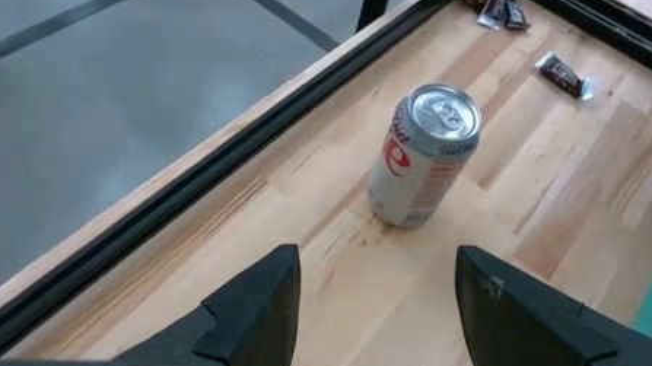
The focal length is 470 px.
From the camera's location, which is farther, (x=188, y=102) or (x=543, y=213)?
(x=188, y=102)

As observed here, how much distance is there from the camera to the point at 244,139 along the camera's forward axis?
440mm

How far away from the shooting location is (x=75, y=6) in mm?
1766

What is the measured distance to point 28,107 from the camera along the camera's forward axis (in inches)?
58.38

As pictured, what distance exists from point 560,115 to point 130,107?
1.361 meters

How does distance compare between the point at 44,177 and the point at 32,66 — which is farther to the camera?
the point at 32,66

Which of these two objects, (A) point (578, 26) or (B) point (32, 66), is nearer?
(A) point (578, 26)

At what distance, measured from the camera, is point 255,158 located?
0.441m

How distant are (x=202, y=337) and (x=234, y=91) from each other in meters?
1.638

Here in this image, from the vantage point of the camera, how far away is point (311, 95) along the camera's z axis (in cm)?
48.1

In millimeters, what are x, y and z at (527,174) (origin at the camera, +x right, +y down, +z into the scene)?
(205, -9, 475)

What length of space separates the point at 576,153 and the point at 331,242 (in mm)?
294

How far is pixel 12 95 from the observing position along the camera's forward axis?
149.9 cm

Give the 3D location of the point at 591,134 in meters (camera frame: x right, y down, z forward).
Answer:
(0.297, -0.054, 0.519)

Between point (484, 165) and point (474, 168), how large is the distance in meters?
0.013

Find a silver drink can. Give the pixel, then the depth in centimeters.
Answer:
(425, 153), 33.2 centimeters

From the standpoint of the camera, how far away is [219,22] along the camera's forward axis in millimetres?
1826

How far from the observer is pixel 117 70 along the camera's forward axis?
162.0cm
